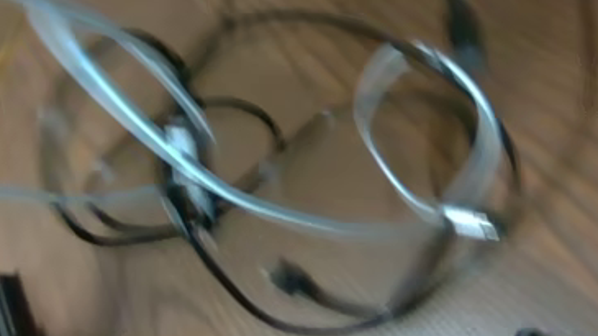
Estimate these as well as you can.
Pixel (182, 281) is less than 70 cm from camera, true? yes
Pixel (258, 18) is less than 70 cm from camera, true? yes
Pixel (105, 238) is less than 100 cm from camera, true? yes
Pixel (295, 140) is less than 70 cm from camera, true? yes
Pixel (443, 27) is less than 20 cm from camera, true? no
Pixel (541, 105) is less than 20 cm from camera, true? no
